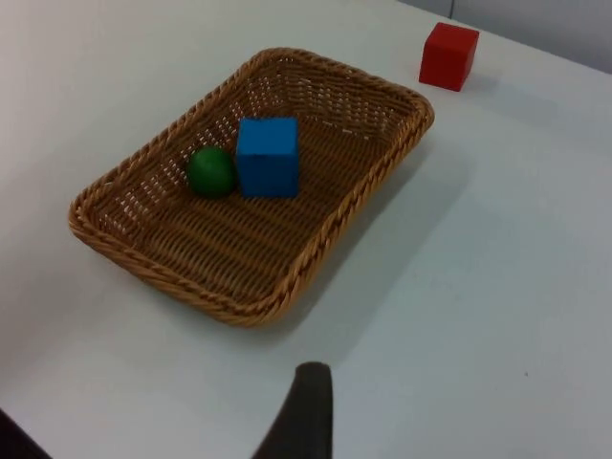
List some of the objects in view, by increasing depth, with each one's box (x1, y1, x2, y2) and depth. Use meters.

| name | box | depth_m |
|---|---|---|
| brown wicker basket | [69, 49, 434, 326] | 0.480 |
| blue cube | [236, 118, 298, 197] | 0.484 |
| green ball | [186, 146, 237, 198] | 0.503 |
| red cube | [419, 23, 479, 91] | 0.626 |

